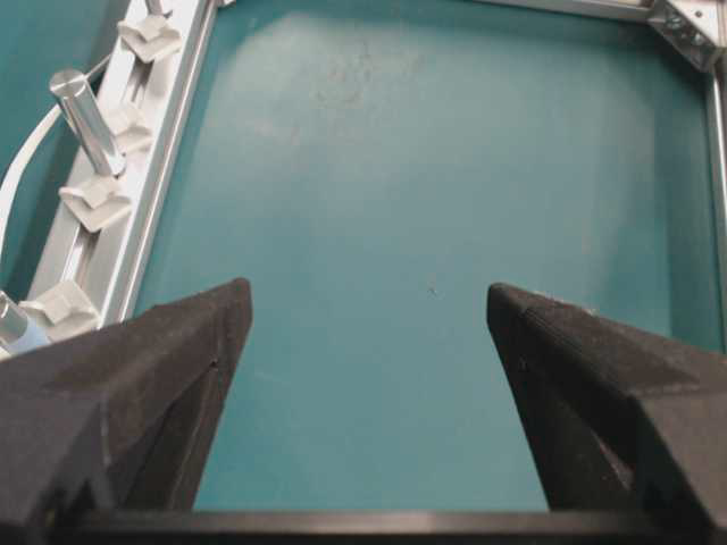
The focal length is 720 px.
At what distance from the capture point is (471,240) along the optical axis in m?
0.305

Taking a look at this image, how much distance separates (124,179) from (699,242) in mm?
238

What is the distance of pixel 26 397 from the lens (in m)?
0.088

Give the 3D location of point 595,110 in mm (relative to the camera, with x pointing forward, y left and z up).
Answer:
(333, -113, 72)

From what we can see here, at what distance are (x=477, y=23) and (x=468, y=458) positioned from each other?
0.677ft

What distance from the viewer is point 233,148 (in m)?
0.317

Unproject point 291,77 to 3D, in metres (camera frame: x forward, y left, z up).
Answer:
(0.332, 0.027, 0.087)

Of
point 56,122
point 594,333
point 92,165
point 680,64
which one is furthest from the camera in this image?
point 680,64

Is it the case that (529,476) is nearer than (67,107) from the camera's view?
No

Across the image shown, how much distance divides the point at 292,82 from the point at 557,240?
0.138m

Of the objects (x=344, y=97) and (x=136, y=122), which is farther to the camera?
(x=344, y=97)

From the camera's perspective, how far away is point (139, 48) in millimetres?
293

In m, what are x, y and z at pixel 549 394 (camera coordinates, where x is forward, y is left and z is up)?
(0.137, -0.038, -0.024)

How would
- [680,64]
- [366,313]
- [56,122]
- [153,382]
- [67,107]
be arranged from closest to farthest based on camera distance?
[153,382], [67,107], [366,313], [56,122], [680,64]

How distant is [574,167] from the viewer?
1.052ft

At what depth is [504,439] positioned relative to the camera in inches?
10.75

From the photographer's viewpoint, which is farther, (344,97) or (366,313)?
(344,97)

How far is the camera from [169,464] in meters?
0.125

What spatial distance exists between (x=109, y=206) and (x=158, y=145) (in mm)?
34

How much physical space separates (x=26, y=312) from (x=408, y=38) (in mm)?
210

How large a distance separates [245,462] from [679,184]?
0.220 m

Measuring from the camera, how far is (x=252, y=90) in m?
0.329

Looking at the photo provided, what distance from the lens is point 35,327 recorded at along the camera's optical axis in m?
0.230
